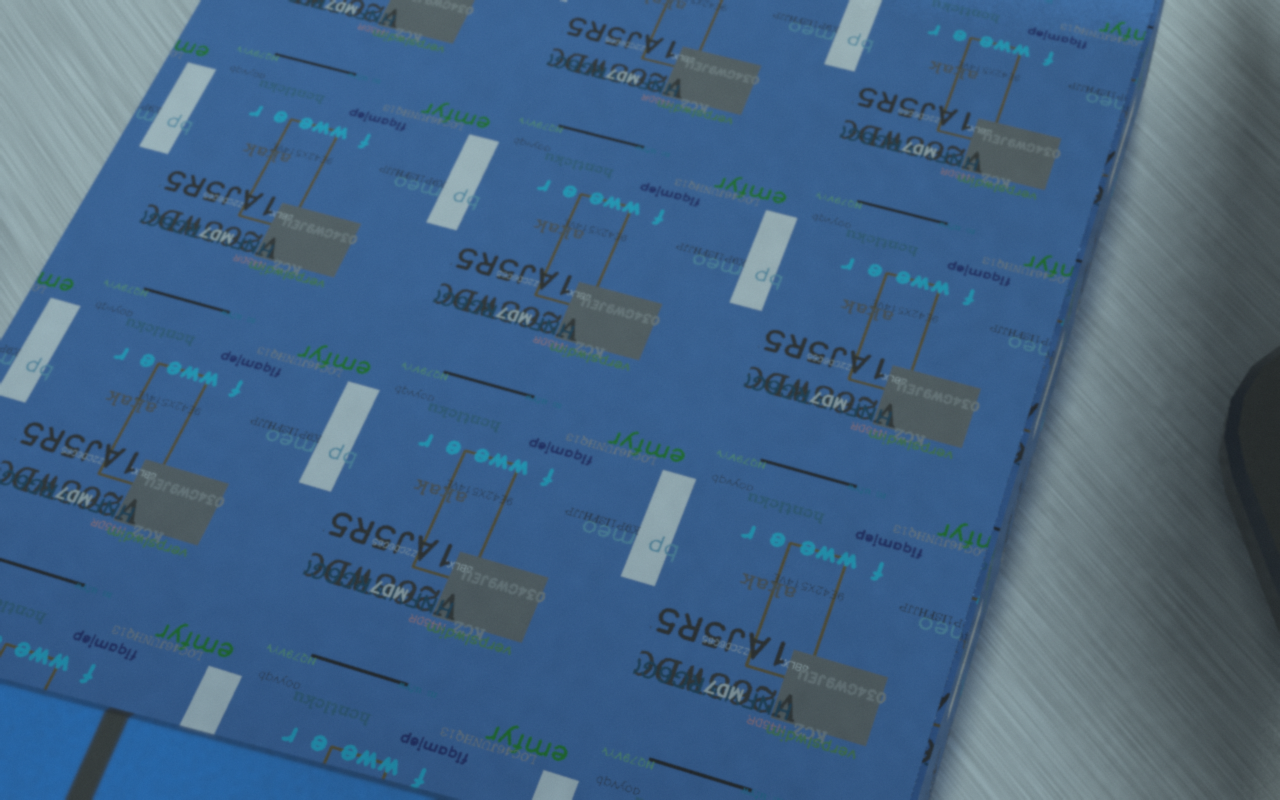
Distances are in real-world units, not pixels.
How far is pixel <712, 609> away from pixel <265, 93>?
12.9 centimetres
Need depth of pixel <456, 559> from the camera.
36.8 centimetres
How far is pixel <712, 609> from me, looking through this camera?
36.2 centimetres
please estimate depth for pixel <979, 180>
40.5 centimetres
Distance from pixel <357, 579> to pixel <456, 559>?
1.5 centimetres
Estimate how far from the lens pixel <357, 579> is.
36.6 centimetres
